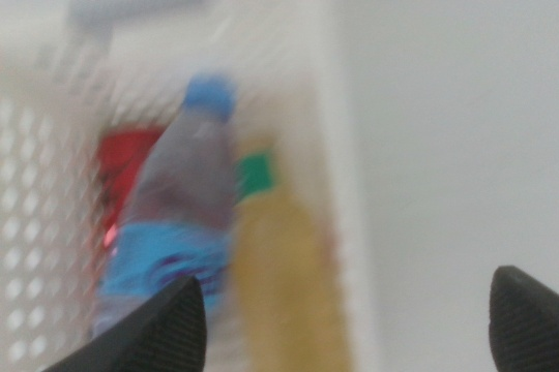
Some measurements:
Relative to the hand, does the bottle at (157, 252) fall on the left or right?
left
How far forward is the bottle at (157, 252), measured from the fingertips along where the gripper points?
13.0 centimetres
